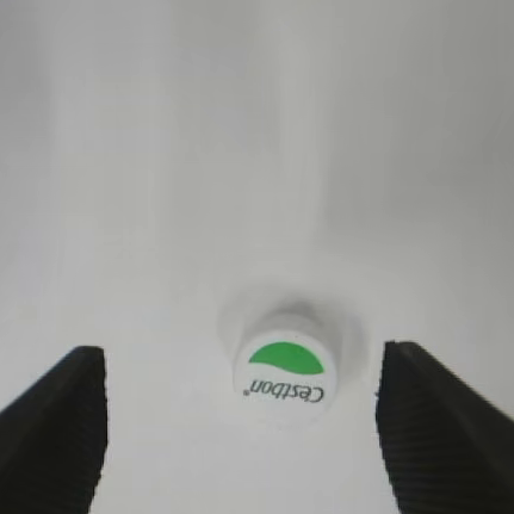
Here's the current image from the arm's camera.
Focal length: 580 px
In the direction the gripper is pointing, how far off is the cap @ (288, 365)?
3.7 centimeters
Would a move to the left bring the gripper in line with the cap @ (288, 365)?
no
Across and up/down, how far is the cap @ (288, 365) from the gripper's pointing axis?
1.3 centimeters to the right, 2.0 centimeters down
